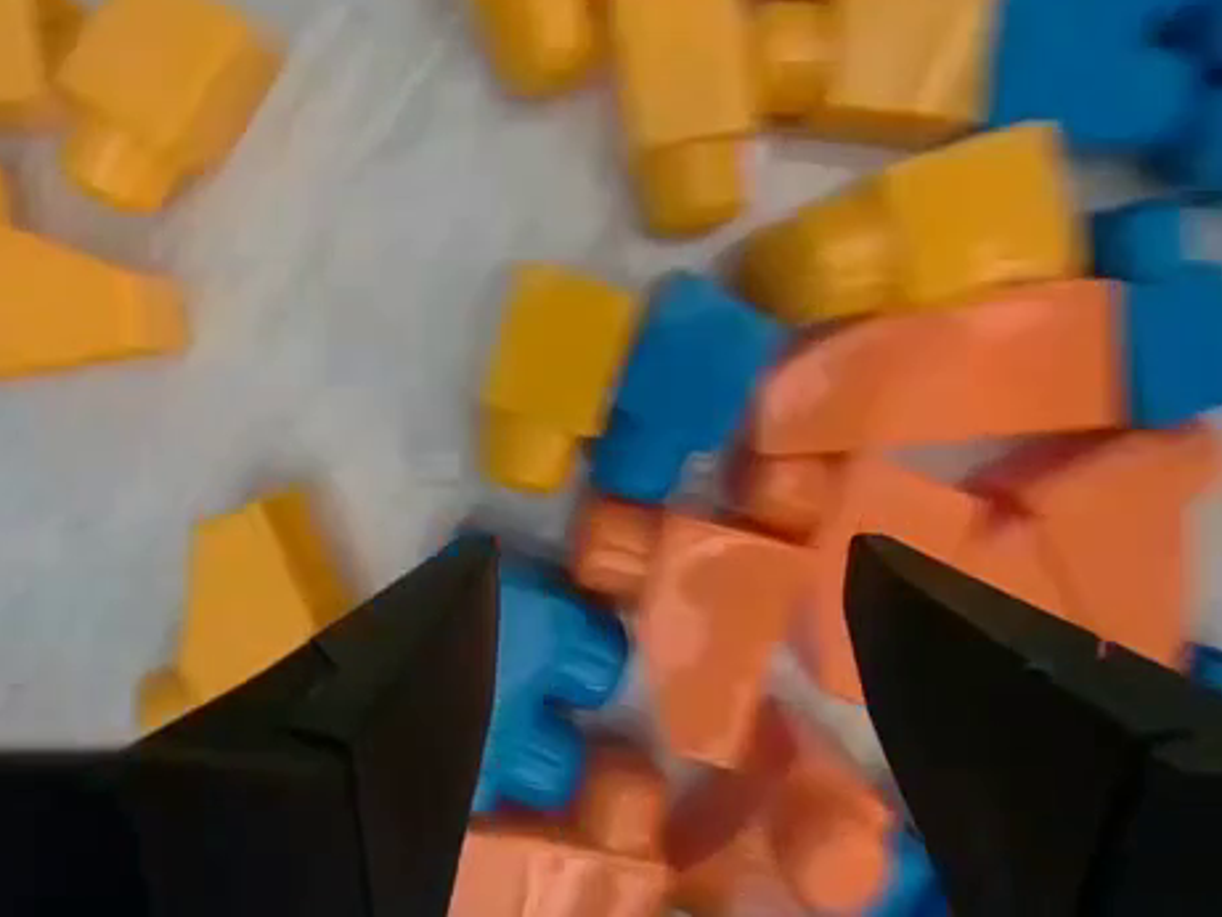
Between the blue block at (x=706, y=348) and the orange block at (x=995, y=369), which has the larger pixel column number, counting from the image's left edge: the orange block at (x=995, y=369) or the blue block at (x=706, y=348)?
The orange block

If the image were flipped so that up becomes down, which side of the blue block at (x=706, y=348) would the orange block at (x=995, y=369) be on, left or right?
Right

